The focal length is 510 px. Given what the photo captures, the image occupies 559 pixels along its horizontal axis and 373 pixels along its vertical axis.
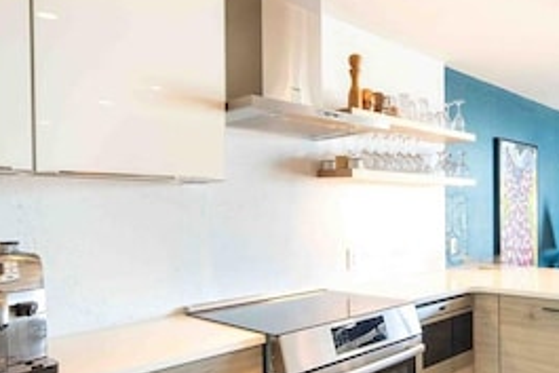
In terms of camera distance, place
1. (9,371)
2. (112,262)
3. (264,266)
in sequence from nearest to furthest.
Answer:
(9,371) → (112,262) → (264,266)

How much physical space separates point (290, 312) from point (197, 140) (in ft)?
2.52

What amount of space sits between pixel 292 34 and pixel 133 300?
1.25 metres

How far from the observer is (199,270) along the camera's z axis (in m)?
2.29

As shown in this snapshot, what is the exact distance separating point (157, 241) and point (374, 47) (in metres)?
1.73

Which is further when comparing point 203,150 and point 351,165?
point 351,165

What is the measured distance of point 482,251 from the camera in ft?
12.3

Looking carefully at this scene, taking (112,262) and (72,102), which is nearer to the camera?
(72,102)

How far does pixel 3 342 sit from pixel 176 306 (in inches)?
33.5

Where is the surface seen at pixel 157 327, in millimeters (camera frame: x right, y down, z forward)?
(-427, 531, 1987)

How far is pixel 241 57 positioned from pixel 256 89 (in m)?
0.17

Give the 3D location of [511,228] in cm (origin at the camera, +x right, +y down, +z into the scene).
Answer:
(195, 35, 399)

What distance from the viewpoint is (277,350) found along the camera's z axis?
5.55 feet

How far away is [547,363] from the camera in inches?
91.1

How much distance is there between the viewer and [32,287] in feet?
4.82

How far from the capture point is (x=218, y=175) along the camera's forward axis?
196 centimetres

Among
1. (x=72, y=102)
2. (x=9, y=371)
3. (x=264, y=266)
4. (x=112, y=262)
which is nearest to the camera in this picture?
(x=9, y=371)

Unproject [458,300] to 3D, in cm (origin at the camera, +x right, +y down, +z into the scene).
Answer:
(96, 61, 257)

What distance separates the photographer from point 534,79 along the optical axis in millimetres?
3771

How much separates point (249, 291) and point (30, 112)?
48.5 inches

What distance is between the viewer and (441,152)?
3.16 metres

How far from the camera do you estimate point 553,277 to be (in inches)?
111
